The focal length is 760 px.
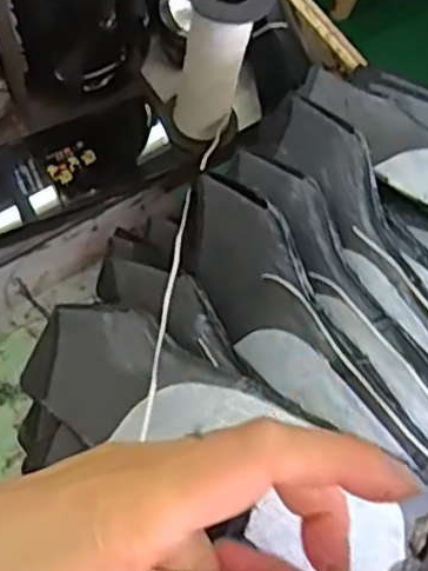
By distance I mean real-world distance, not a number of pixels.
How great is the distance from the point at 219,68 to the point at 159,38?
0.146 m

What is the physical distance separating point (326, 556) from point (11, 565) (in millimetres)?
91

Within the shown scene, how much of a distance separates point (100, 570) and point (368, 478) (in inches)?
2.88

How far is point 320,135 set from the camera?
44.2 centimetres

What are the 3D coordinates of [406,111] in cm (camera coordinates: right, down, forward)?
(12.6, -11.5, 49.7)

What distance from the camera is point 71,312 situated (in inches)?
17.59

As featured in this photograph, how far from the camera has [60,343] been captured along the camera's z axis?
44.1 centimetres

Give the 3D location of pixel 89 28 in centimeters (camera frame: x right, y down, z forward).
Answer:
(-9.3, -19.1, 54.8)

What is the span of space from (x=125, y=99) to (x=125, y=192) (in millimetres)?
82

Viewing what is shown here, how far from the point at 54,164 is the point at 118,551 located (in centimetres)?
40.1

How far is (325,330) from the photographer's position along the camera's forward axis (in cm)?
39.2

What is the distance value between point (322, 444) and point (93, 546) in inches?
2.55

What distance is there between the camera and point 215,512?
20.1cm

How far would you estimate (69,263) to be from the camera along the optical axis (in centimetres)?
58.0

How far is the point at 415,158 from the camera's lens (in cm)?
43.7

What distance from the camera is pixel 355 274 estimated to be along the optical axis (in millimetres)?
400

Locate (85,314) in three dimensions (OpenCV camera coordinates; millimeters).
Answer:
(-76, 17, 443)

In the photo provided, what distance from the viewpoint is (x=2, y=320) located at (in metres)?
0.563
